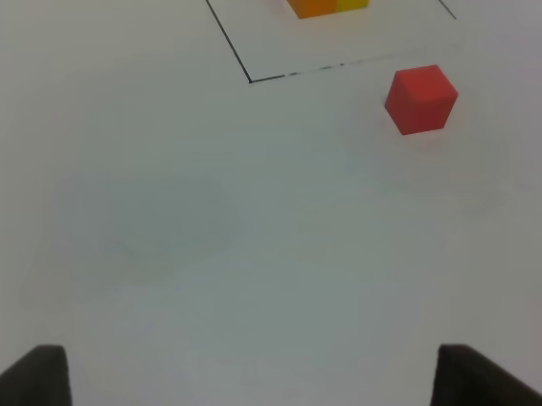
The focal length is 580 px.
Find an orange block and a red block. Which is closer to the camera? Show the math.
Orange block: pixel (313, 6), depth ~ 59.2 cm
Red block: pixel (421, 99), depth ~ 47.2 cm
Compare the depths: 47.2 < 59.2
Closer: red block
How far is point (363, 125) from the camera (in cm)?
50.6
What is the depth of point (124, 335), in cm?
37.8
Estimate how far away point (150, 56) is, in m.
0.555
